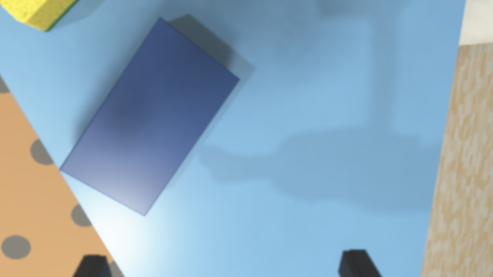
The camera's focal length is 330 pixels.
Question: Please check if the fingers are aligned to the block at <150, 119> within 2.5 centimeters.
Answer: No

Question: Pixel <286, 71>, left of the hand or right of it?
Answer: Right

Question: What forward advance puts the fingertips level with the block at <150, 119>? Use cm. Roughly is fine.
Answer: 8 centimeters

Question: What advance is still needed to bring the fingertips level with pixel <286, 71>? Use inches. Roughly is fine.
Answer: 5 inches

